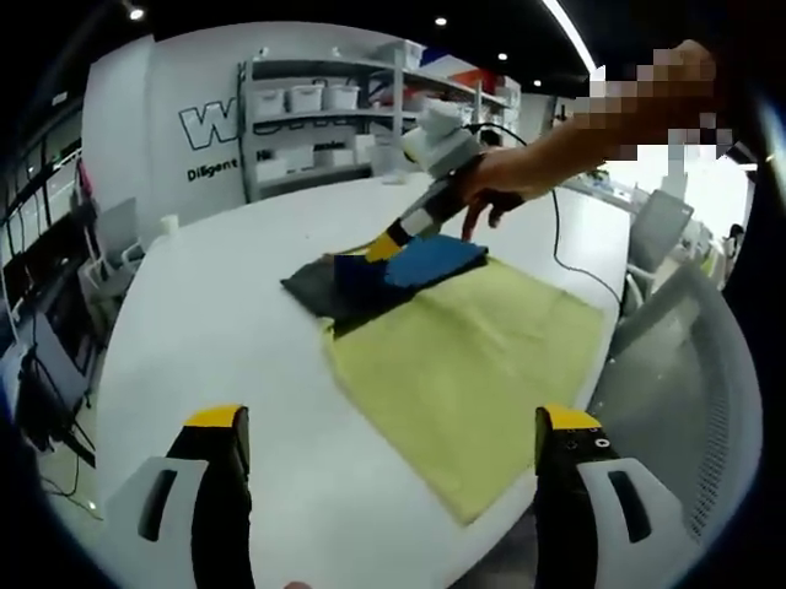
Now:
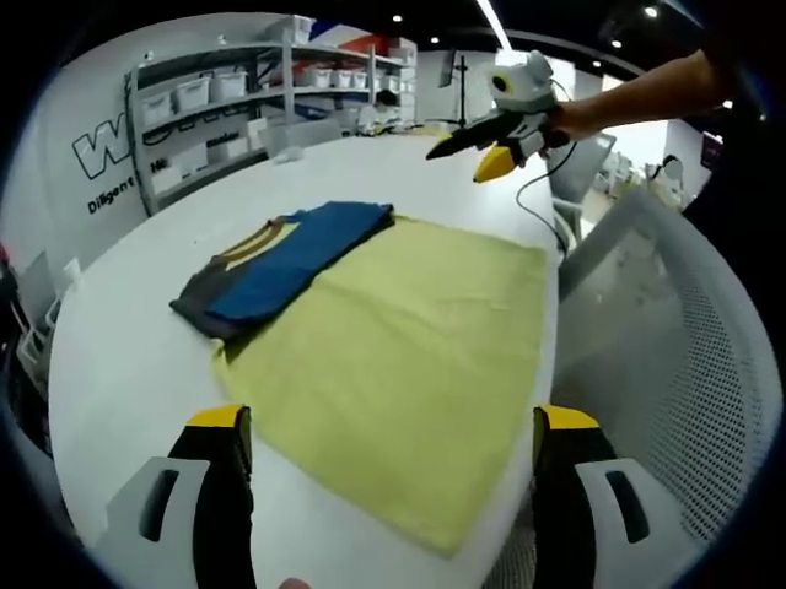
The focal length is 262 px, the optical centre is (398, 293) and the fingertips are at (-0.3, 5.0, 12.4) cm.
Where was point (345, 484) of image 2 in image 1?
[408, 447]
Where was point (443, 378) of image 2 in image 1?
[502, 391]
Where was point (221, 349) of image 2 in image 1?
[330, 327]
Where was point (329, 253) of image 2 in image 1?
[432, 276]
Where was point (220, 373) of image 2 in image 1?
[326, 346]
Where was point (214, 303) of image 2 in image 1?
[327, 291]
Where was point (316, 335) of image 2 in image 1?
[412, 336]
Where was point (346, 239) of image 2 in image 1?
[448, 268]
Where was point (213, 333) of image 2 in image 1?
[324, 313]
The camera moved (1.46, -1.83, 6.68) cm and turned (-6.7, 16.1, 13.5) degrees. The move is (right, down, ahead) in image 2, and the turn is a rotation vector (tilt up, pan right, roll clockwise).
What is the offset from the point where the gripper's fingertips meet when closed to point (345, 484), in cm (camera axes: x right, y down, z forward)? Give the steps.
Same point in image 1: (408, 447)
Lens distortion: too large to triangulate
Depth ≈ 13.1 cm
Right of the camera ≈ -3.3 cm
Down from the camera ≈ 12.1 cm
Offset = (right, down, depth) − fingertips = (-3.3, 12.1, 13.1) − (-0.3, 5.0, 12.4) = (-3.0, 7.1, 0.7) cm
Between the fingers? no
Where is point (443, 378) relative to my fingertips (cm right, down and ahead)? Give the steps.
Same point in image 1: (502, 391)
Lens distortion: too large to triangulate
Depth ≈ 19.4 cm
Right of the camera ≈ 3.5 cm
Down from the camera ≈ 6.6 cm
Offset = (right, down, depth) − fingertips = (3.5, 6.6, 19.4) − (-0.3, 5.0, 12.4) = (3.8, 1.6, 7.0) cm
Between the fingers? no
